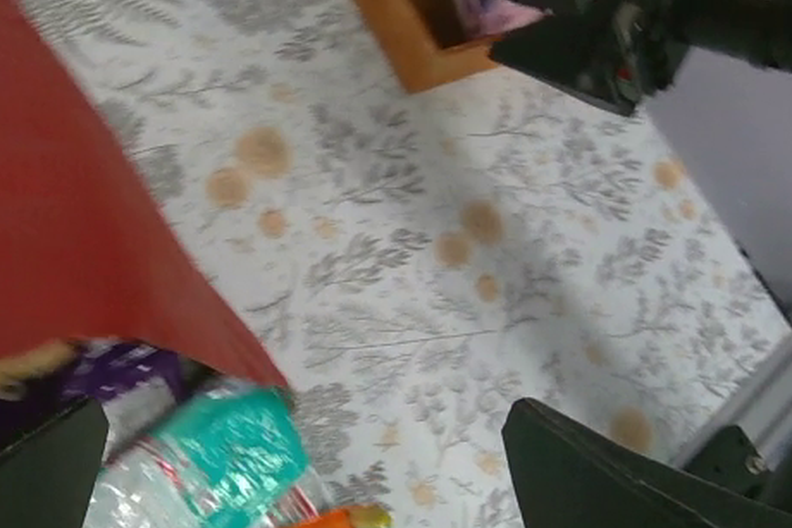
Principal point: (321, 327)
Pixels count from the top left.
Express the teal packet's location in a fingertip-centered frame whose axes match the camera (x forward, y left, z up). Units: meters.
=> (0.208, 0.057, -0.063)
